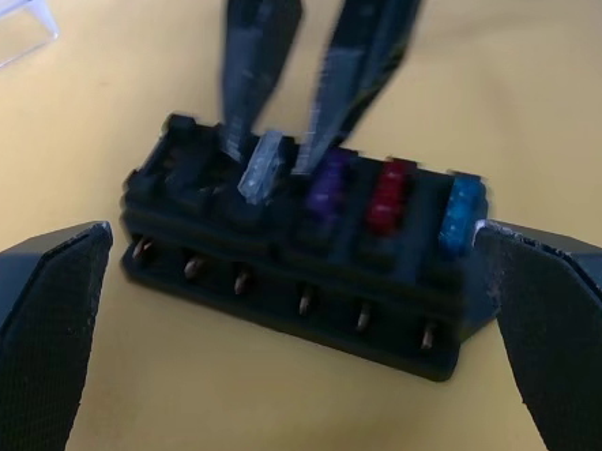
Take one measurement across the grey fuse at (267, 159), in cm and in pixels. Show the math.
Real span: about 2.0 cm
Endpoints: (248, 202), (281, 132)
Span in pixels = sqrt((281 - 248)^2 + (202 - 132)^2) = 77 px
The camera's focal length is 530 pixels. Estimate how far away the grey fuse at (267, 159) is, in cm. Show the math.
Depth = focal length * real span / span in pixels = 530 * 2.0 / 77 = 13.8 cm
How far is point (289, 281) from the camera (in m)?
0.140
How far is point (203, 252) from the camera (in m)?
0.139
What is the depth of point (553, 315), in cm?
7.6
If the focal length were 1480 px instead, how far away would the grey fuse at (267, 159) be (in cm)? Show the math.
Depth = focal length * real span / span in pixels = 1480 * 2.0 / 77 = 38.4 cm
